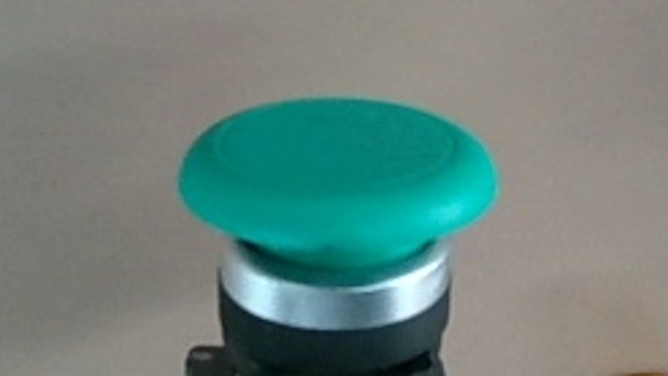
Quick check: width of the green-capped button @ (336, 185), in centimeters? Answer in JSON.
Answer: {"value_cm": 3.2}
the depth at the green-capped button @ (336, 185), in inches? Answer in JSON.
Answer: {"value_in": 4.6}
